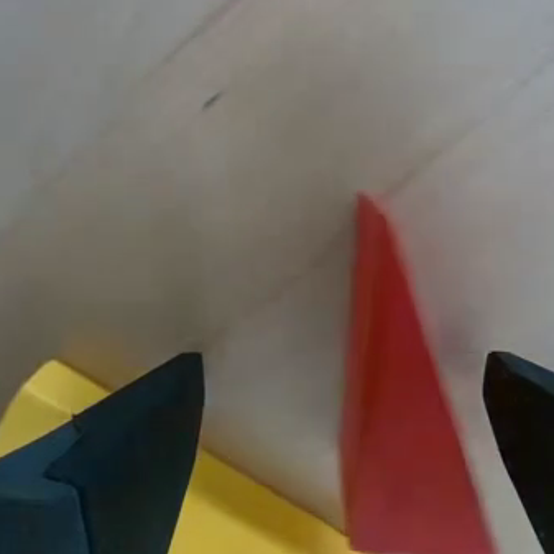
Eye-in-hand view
> Seen by the camera, which item is not farther left, the yellow block at column 245, row 535 or the red block at column 410, row 497?
[A] the red block [B] the yellow block
A
> Were the red block at column 410, row 497 swapped with the yellow block at column 245, row 535, would the red block at column 410, row 497 move toward the left side of the frame?
[A] no [B] yes
B
